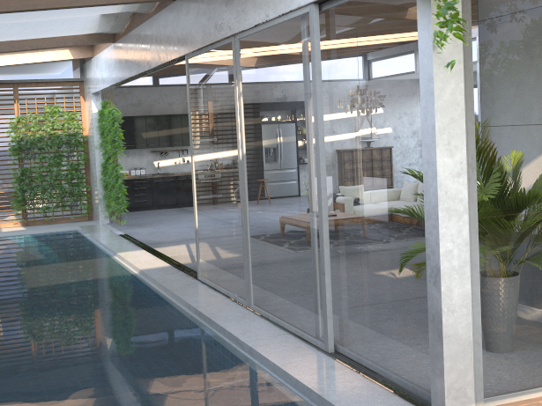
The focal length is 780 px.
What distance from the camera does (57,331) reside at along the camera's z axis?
7.56 metres

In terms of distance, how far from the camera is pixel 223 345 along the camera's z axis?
6802 mm

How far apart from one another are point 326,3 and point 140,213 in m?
12.9

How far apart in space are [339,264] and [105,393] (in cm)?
200

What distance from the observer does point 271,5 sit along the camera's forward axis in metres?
6.69

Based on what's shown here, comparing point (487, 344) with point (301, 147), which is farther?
point (301, 147)

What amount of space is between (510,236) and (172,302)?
465 centimetres

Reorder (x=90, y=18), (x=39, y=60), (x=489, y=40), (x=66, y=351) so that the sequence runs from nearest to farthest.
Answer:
(x=489, y=40) → (x=66, y=351) → (x=90, y=18) → (x=39, y=60)

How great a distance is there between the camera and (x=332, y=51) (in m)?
5.90

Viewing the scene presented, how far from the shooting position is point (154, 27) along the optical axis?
34.8 ft

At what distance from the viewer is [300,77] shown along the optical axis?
6.29m

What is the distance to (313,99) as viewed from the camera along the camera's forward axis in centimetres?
607

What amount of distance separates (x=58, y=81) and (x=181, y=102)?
11.9 feet

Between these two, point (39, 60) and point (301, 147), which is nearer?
point (301, 147)

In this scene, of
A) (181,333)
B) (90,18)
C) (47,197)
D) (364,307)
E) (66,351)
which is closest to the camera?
(364,307)

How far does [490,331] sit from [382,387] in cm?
91

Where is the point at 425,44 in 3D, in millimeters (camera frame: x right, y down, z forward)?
(900, -927, 4575)

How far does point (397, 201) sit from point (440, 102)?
87 centimetres

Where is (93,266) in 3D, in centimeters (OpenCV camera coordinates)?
(-258, 92, 1133)

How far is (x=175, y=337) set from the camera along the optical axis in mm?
7136

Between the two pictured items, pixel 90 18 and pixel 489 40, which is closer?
pixel 489 40

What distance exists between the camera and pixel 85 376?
6094mm

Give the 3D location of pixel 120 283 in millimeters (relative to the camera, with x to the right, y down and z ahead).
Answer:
(-1921, 1021, 9929)
